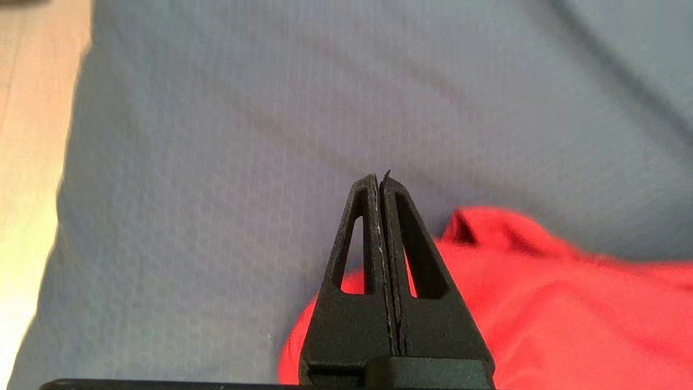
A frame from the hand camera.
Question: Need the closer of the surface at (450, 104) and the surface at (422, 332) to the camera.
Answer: the surface at (422, 332)

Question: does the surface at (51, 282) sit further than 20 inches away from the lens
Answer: no

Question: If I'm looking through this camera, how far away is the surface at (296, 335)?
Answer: roughly 8 inches

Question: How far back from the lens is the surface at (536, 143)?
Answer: roughly 9 inches

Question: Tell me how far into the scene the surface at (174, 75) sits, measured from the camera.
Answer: roughly 8 inches

